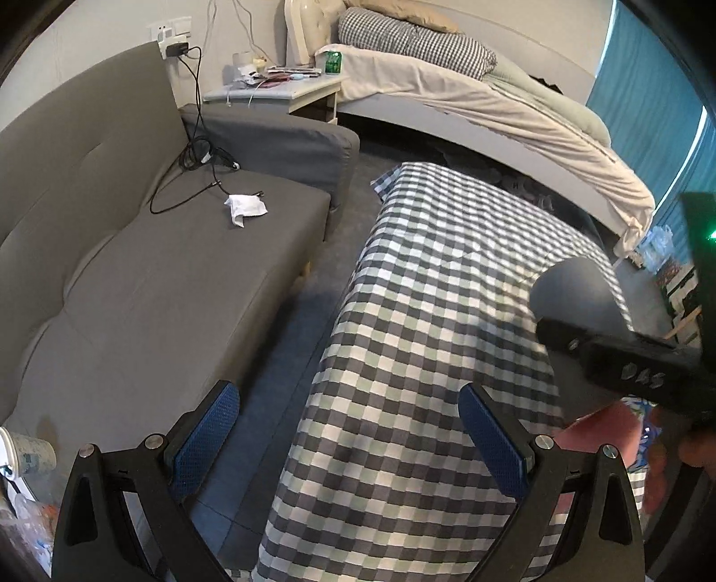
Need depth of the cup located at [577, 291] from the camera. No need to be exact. The estimated depth of the cup located at [577, 291] from the camera is 13 centimeters.
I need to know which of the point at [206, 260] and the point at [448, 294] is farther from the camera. Of the point at [206, 260] and the point at [448, 294], the one sitting further away is the point at [206, 260].
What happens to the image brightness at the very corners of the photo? The corners of the photo go dark.
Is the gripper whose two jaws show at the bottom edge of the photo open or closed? The gripper at the bottom edge is open.
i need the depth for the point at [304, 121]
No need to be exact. Relative to the camera, the point at [304, 121] sits at a depth of 56 centimeters.
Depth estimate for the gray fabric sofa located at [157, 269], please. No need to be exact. The gray fabric sofa located at [157, 269] appears at a camera distance of 45 centimeters.
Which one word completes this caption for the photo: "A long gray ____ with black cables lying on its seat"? Sofa
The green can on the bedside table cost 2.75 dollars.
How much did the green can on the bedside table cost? The green can cost 2.75 dollars.
